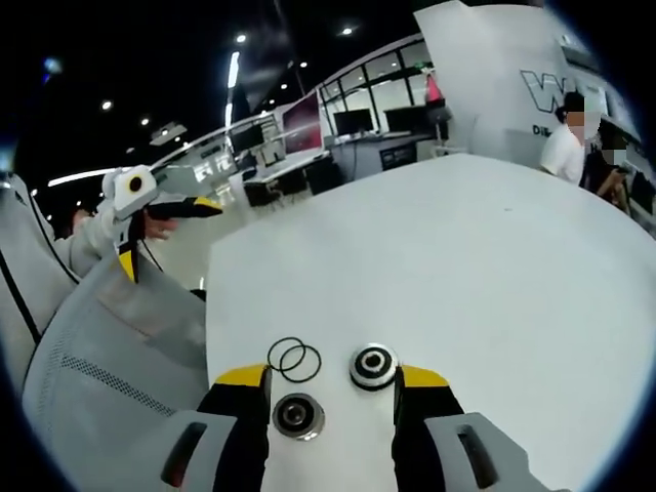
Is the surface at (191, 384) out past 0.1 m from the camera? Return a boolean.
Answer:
true
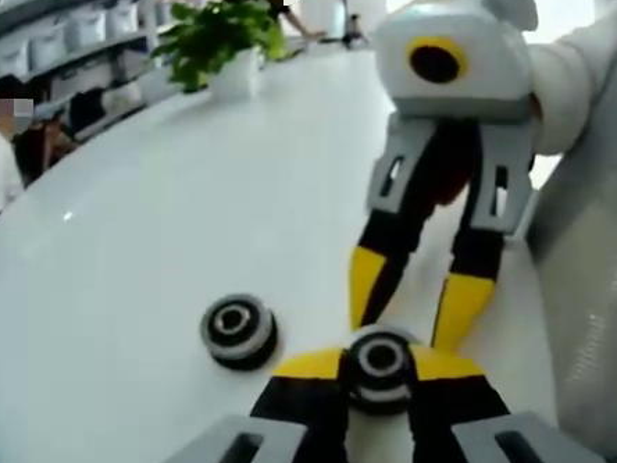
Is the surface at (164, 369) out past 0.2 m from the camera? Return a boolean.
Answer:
false
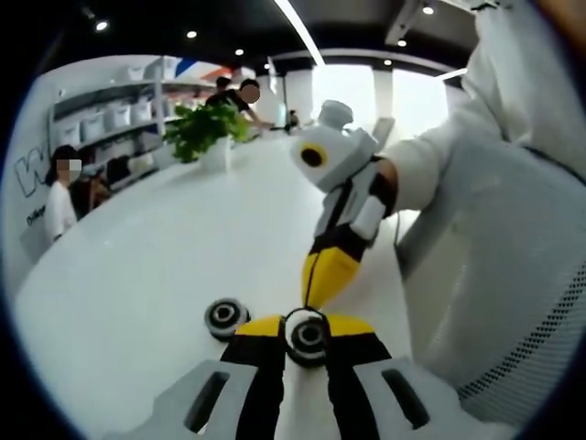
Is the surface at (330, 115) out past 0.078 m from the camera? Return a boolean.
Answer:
true
